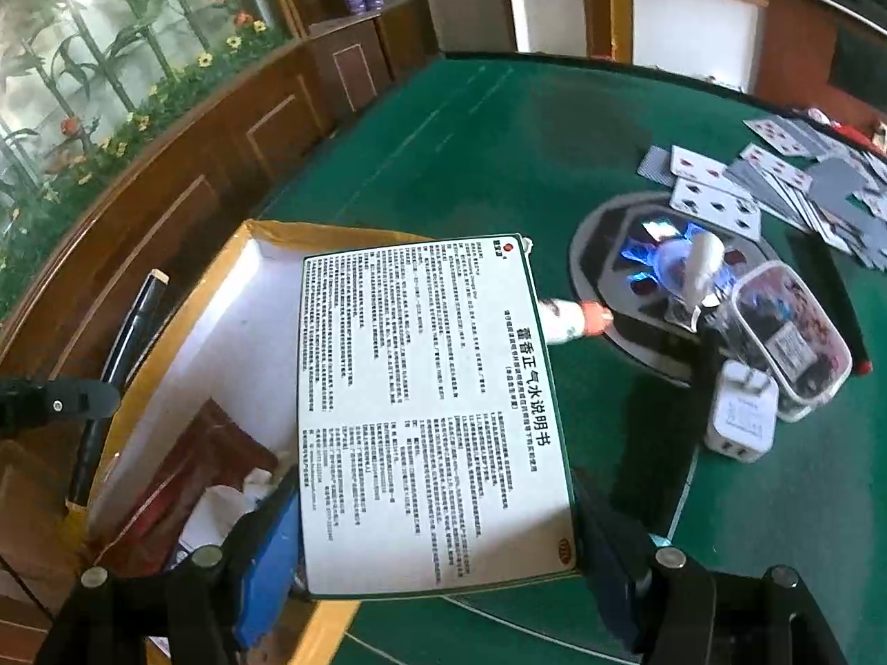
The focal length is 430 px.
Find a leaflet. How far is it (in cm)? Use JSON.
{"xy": [423, 411], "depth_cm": 10.6}
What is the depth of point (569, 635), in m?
0.173
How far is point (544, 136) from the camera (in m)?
0.391
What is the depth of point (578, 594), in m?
0.183
